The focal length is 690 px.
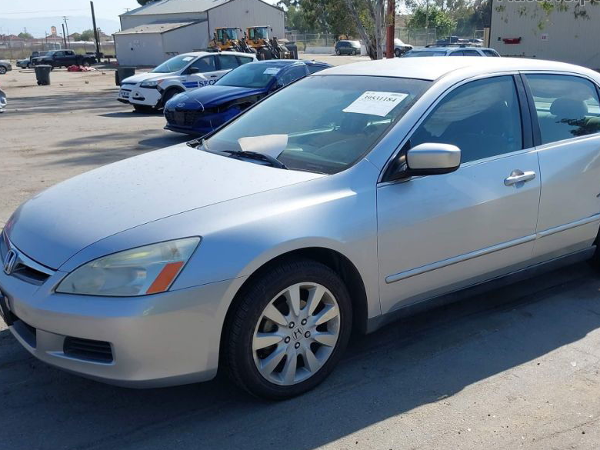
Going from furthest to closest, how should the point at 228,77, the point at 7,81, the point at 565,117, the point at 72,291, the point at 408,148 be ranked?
the point at 7,81, the point at 228,77, the point at 565,117, the point at 408,148, the point at 72,291

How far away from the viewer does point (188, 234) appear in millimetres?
3205

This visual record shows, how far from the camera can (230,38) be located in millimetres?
44399

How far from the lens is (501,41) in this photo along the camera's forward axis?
1395 inches

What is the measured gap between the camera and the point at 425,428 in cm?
328

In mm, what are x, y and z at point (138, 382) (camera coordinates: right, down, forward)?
(-727, 713, 3151)

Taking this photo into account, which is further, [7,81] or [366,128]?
[7,81]

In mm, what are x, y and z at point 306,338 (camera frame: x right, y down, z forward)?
(34, 578, 3507)

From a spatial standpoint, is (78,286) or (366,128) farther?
(366,128)

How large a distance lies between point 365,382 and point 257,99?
9.38 m

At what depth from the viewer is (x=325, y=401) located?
11.6ft

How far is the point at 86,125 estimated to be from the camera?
16.0 metres

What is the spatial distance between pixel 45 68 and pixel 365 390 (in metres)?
32.2

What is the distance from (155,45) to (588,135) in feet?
174

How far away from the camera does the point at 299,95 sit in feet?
15.5

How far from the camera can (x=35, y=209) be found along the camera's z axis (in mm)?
3862

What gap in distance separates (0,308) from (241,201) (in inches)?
54.1

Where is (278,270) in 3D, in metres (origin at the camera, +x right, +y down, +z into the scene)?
(-0.10, 0.22, 3.34)

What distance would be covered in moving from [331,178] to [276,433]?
4.32 feet

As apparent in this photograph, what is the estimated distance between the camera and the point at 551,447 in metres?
3.10

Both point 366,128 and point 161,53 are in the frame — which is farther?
point 161,53

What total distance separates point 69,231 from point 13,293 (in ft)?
1.29

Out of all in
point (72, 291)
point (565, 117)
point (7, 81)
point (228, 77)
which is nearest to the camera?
point (72, 291)
